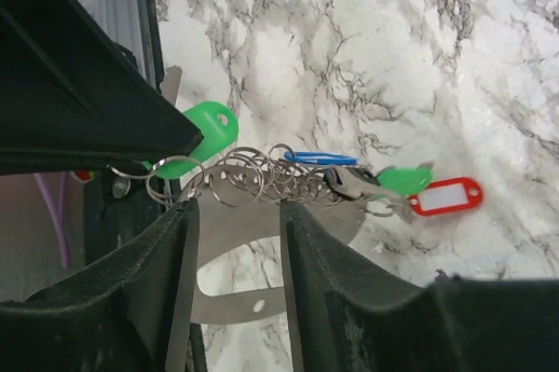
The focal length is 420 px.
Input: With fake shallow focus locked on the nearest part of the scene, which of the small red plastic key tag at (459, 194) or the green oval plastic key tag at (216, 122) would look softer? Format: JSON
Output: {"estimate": "the small red plastic key tag"}
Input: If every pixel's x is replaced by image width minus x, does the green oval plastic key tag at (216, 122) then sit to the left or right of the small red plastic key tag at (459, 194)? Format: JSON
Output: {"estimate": "right"}
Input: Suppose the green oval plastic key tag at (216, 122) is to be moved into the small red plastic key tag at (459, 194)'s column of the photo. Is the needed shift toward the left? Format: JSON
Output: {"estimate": "no"}
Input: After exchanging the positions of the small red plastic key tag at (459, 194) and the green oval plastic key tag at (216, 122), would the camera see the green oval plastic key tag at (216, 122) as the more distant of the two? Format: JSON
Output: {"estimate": "yes"}
